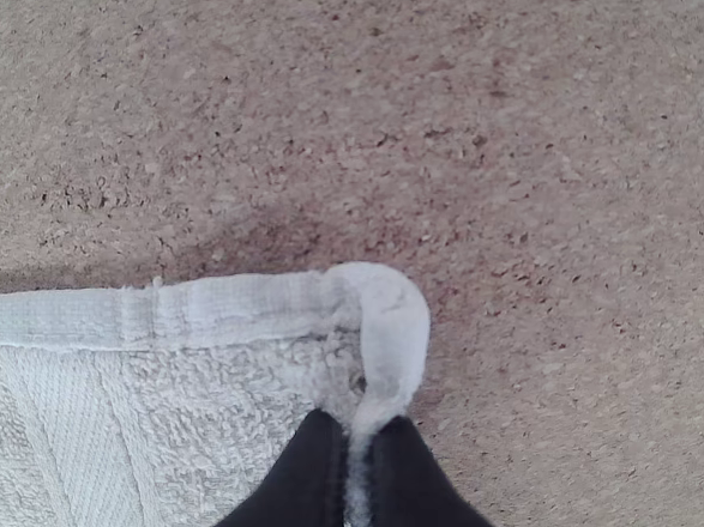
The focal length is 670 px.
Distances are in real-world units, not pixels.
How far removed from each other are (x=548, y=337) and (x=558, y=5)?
50mm

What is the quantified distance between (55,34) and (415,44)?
0.194ft

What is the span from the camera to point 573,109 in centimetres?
8.8

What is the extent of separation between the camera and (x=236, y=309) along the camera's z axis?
0.096 m

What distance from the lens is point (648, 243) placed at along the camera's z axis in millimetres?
91

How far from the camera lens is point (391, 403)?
0.308ft

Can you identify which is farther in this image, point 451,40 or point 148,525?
point 148,525

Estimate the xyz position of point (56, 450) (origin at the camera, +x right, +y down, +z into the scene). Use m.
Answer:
(-0.056, 0.035, 0.108)

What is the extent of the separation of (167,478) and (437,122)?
2.92 inches

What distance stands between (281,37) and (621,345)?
0.229ft

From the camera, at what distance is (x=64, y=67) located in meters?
0.094

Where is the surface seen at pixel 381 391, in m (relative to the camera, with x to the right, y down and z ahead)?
(0.004, 0.018, 0.094)

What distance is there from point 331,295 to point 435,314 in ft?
0.052

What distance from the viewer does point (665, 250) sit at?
0.091m

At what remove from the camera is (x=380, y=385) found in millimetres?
94

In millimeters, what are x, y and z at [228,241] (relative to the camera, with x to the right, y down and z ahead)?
(-19, -3, 98)

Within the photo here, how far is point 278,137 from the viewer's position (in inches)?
3.69

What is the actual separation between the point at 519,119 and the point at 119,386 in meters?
0.075

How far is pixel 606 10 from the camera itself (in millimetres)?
84
